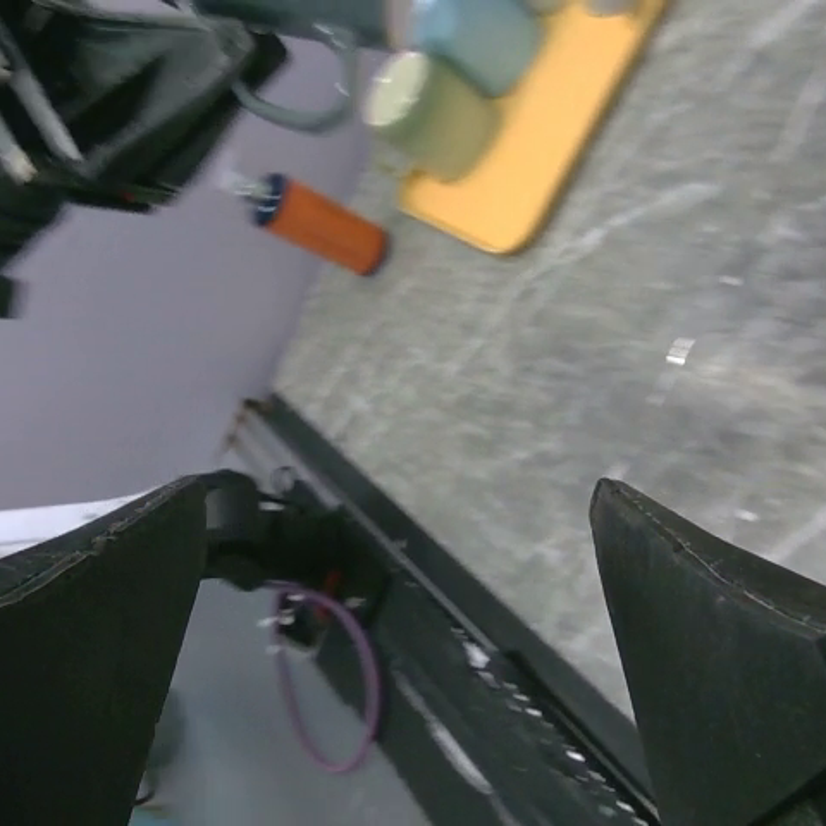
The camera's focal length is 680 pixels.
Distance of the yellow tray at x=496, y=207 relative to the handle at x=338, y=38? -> About 36 centimeters.
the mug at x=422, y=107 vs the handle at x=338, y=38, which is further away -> The mug.
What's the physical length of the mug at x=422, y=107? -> About 12 centimeters.
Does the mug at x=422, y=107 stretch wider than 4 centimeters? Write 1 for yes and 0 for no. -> 1
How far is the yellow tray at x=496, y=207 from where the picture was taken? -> About 59 centimeters.
